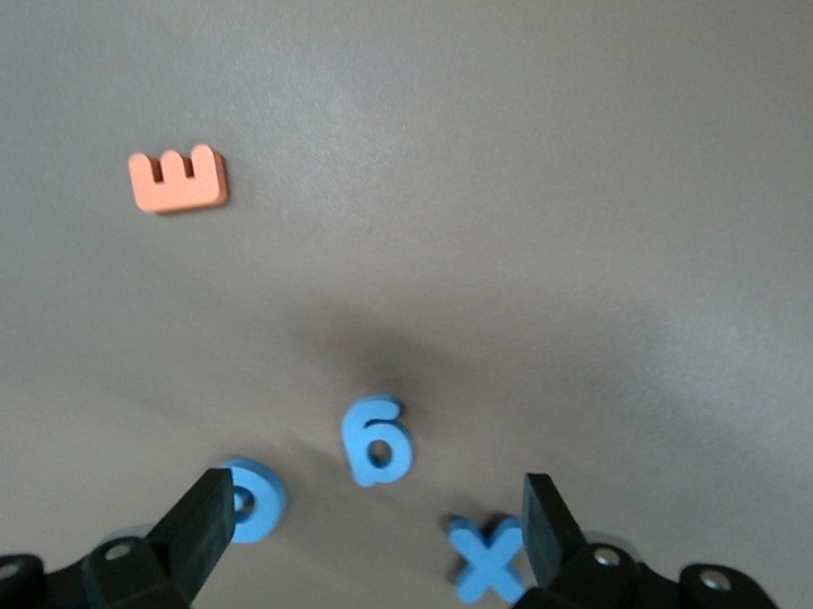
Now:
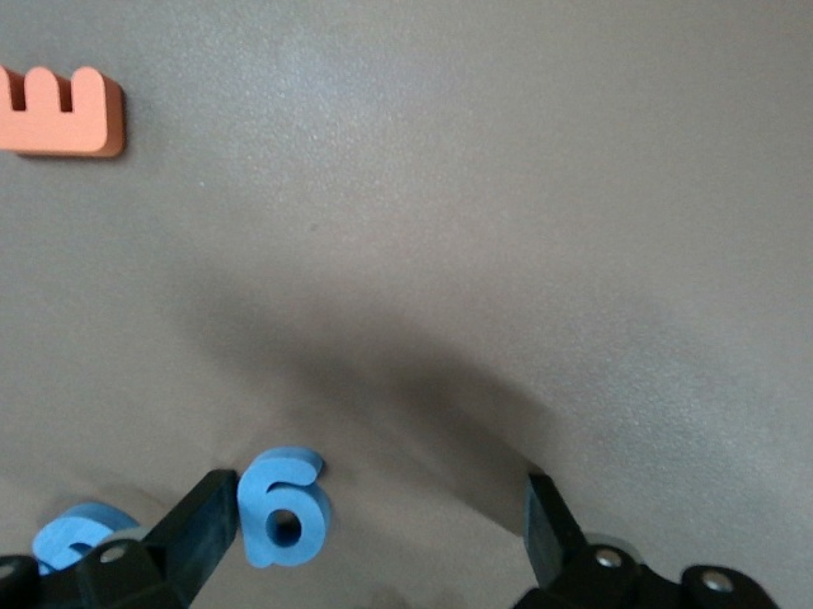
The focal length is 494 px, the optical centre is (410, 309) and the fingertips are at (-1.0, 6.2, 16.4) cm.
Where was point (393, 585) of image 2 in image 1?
[467, 490]
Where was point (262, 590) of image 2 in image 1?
[370, 507]
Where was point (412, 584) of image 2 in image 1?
[481, 488]
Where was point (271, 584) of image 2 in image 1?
[377, 499]
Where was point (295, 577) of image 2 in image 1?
[393, 492]
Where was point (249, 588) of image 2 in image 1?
[360, 506]
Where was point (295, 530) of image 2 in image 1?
[388, 455]
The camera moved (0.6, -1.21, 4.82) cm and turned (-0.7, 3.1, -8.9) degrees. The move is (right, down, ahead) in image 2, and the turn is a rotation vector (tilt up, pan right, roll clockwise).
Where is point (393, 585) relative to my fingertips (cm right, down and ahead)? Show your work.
Match in image 1: (467, 490)
Lens distortion: small
With the camera's turn undone = (467, 490) rotated by (0.7, -3.1, 8.9) degrees = (412, 487)
Parallax in y = 487 - 585 = -98 px
Pixels from centre = 487 - 309 = 178 px
Depth = (focal length * move down - pixels from centre * move ahead) / parallax = (494 * (-1.21) - 178 * 4.82) / (-98) = (-597.74 - 857.96) / (-98) = -1455.7 / (-98) = 14.9 cm
Right of the camera = (x - centre x) * depth / focal length = (393 - 410) * 14.9 / 494 = -0.5 cm
Down from the camera = (y - centre y) * depth / focal length = (585 - 309) * 14.9 / 494 = 8.3 cm
Offset = (right, down, depth) - fingertips = (-0.5, 8.3, 14.9) - (-1.0, 6.2, 16.4) = (0.5, 2.1, -1.5) cm
Between the fingers? no
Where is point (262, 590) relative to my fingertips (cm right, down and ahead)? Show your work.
Match in image 1: (370, 507)
Lens distortion: small
With the camera's turn undone = (370, 507) rotated by (0.7, -3.1, 8.9) degrees = (313, 491)
Parallax in y = 491 - 590 = -99 px
Pixels from centre = 491 - 309 = 182 px
Depth = (focal length * move down - pixels from centre * move ahead) / parallax = (494 * (-1.21) - 182 * 4.82) / (-99) = (-597.74 - 877.24) / (-99) = -1474.98 / (-99) = 14.9 cm
Right of the camera = (x - centre x) * depth / focal length = (262 - 410) * 14.9 / 494 = -4.5 cm
Down from the camera = (y - centre y) * depth / focal length = (590 - 309) * 14.9 / 494 = 8.5 cm
Offset = (right, down, depth) - fingertips = (-4.5, 8.5, 14.9) - (-1.0, 6.2, 16.4) = (-3.5, 2.3, -1.5) cm
Between the fingers? no
